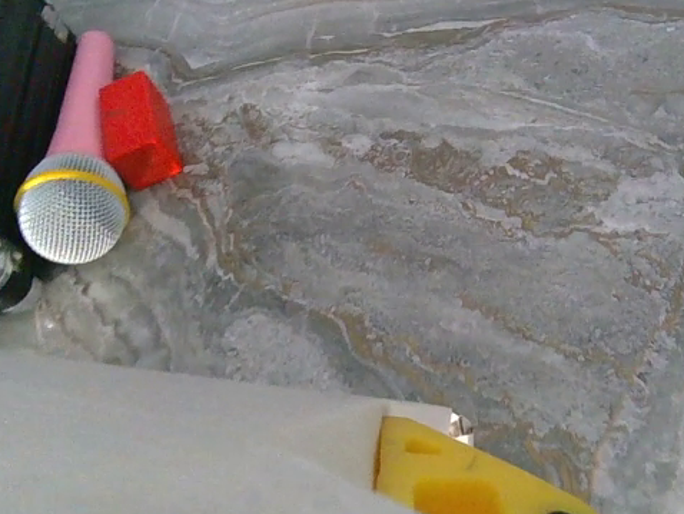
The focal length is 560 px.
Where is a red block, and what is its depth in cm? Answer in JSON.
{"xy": [138, 129], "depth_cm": 30.0}
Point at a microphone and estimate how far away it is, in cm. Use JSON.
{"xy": [70, 201], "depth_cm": 26.5}
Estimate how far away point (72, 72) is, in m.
0.343
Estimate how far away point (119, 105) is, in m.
0.312
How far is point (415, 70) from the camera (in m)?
0.314
